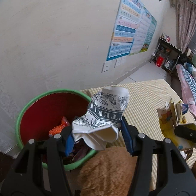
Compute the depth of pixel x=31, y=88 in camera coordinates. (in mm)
340 mm
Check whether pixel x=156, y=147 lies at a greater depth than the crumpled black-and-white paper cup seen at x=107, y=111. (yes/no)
No
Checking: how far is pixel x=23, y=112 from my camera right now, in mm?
209 mm
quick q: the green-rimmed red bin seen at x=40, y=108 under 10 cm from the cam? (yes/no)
No
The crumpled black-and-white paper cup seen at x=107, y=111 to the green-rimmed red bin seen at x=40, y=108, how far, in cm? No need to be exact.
27 cm
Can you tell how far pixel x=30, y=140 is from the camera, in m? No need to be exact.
0.06 m
